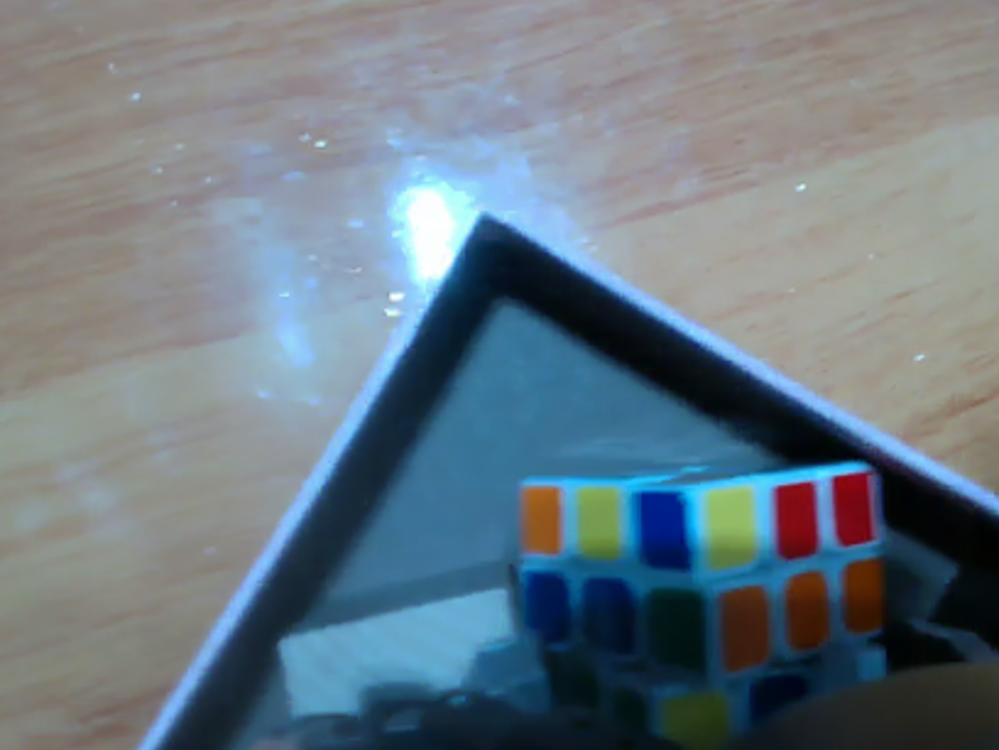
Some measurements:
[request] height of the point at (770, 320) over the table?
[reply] 0.000 meters
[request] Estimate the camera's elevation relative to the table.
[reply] 0.286 meters
